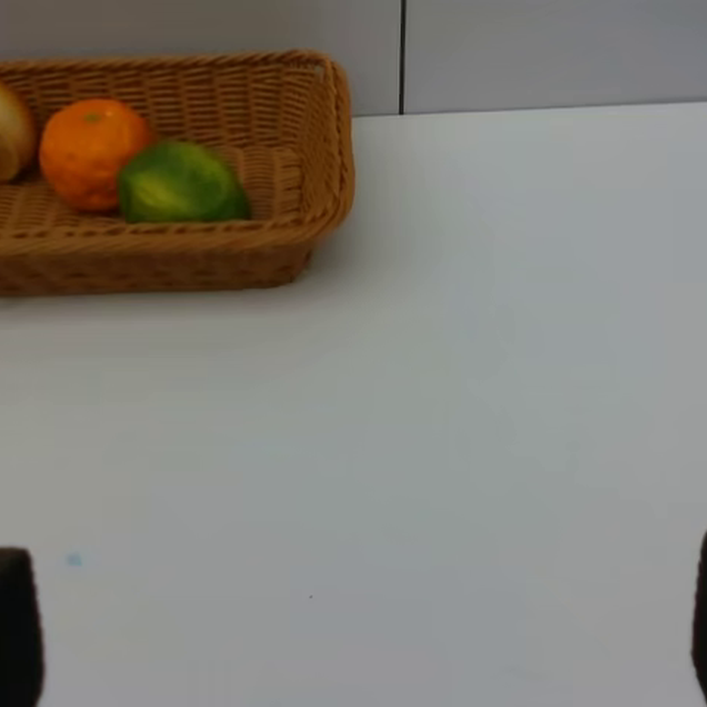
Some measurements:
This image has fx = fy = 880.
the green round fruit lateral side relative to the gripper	left
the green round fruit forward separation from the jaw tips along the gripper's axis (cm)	41
